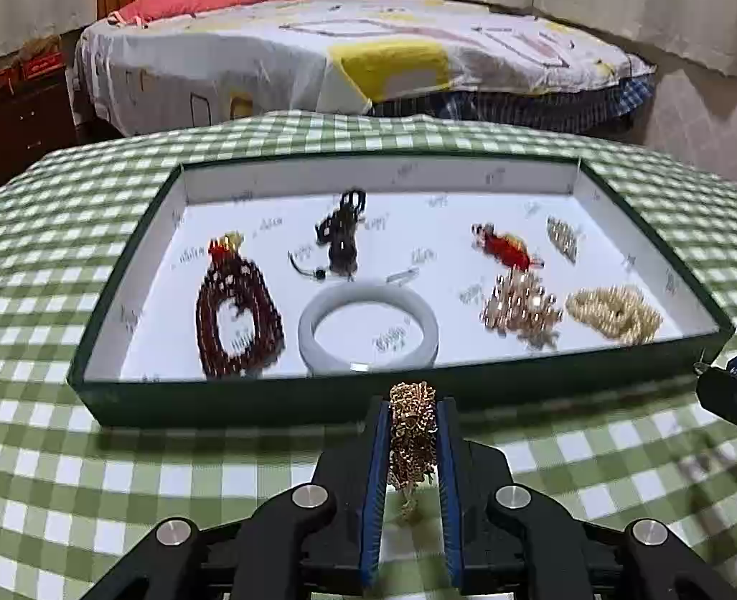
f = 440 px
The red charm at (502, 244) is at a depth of 11 in.
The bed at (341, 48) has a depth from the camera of 21 in.
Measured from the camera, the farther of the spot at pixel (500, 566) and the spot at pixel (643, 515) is the spot at pixel (643, 515).
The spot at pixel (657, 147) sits 55 in from the camera.
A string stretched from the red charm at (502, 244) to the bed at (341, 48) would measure 16 in.
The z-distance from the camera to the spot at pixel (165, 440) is 7 in.
